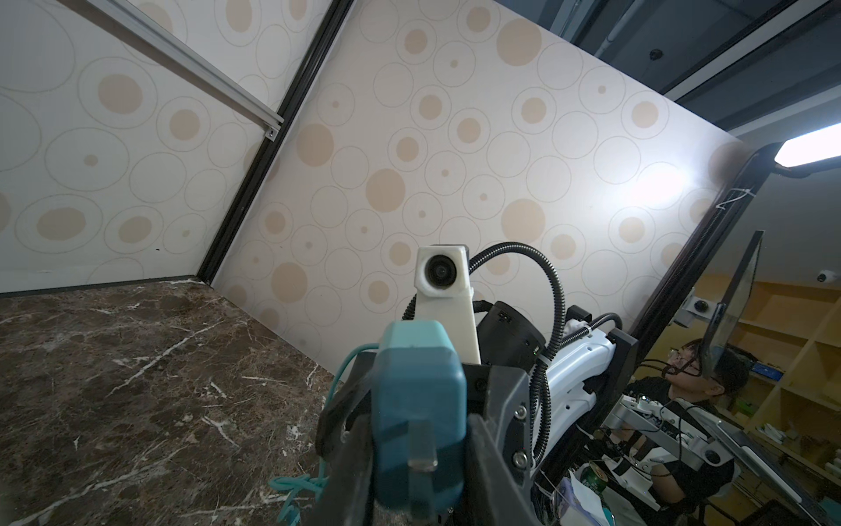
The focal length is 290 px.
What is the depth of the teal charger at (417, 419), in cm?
8.1
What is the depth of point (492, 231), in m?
0.74
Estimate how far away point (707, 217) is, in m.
0.67
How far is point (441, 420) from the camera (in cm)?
8.2
